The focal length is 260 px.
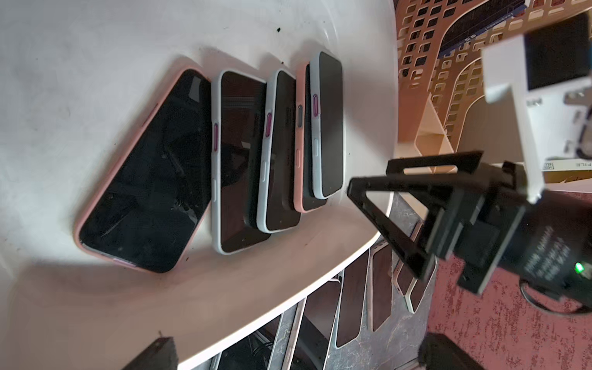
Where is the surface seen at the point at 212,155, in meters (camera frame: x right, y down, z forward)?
(-0.070, -0.022, 0.220)

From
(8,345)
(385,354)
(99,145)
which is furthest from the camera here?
(385,354)

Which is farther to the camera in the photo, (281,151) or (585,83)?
(281,151)

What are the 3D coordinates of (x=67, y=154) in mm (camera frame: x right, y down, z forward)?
(-146, -18, 170)

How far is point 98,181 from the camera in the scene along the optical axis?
0.596 feet

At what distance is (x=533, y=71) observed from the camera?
0.497 ft

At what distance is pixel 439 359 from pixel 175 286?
0.640ft

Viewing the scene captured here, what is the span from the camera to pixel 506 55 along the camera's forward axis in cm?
15.8

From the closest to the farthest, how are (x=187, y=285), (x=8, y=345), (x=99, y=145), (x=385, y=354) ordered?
(x=8, y=345), (x=99, y=145), (x=187, y=285), (x=385, y=354)

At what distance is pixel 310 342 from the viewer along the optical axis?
13.38 inches

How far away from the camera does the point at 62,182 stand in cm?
16.9

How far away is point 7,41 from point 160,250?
0.14 metres

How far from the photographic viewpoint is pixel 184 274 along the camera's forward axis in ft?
0.72

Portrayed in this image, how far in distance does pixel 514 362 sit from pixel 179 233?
0.82 meters

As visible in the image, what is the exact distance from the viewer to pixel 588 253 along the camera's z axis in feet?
0.47

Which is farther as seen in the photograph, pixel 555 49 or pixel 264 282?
pixel 264 282

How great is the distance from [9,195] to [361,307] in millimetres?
434

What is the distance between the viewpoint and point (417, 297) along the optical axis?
1.945 feet

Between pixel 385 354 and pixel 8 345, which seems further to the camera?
pixel 385 354

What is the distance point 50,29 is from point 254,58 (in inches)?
5.74

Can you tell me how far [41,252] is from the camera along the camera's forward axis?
0.16 metres

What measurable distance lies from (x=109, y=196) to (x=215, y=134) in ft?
0.28

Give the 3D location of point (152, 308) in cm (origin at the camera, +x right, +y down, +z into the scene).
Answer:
(-10.7, 8.6, 19.0)
